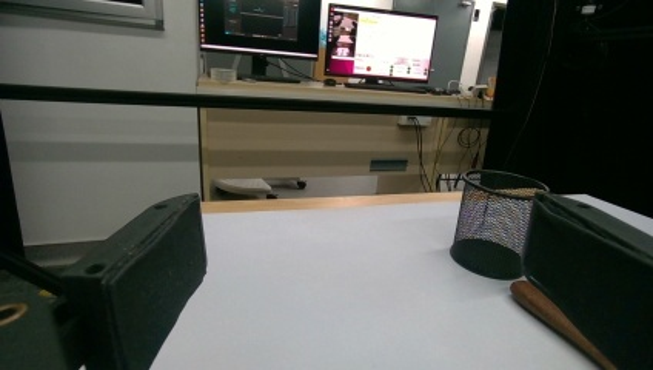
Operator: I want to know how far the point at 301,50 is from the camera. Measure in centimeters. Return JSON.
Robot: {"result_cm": 177.3}
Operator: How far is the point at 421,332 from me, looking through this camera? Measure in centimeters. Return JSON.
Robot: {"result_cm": 27.3}
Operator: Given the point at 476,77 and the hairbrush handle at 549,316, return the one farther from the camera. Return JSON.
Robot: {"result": "point at 476,77"}
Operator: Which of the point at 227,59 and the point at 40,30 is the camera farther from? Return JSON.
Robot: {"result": "point at 227,59"}
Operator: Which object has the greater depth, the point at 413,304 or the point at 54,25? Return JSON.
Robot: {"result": "point at 54,25"}
